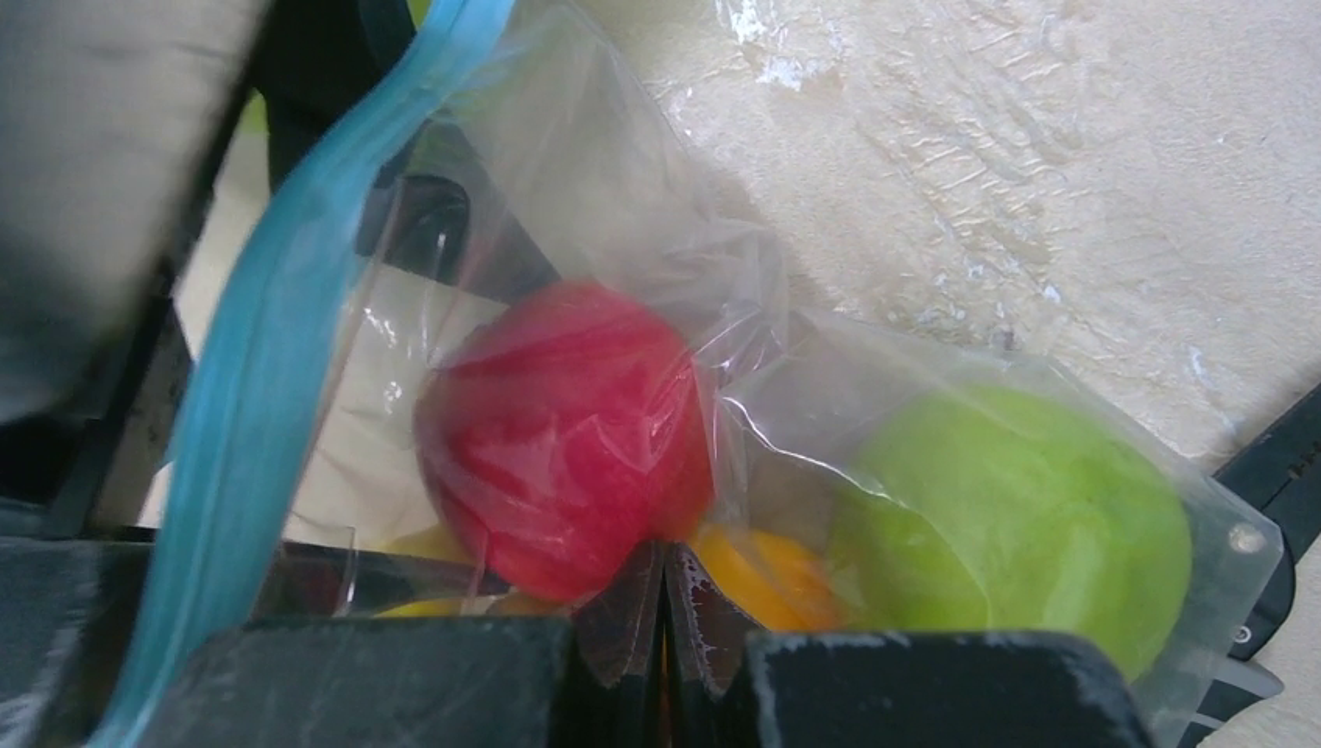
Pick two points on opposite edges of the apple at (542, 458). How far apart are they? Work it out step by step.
Actual size: about 6.8 cm
Edge pixels: (446, 522), (693, 359)
Apparent size = sqrt((693 - 446)^2 + (522 - 359)^2) = 296 px
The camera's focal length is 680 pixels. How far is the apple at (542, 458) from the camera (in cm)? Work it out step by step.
Distance from the camera = focal length * actual size / apparent size = 680 * 6.8 / 296 = 15.6 cm
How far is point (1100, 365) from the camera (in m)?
0.18
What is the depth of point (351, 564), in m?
0.12
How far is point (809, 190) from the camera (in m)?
0.20
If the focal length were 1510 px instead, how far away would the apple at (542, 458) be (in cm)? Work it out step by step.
Distance from the camera = focal length * actual size / apparent size = 1510 * 6.8 / 296 = 34.7 cm
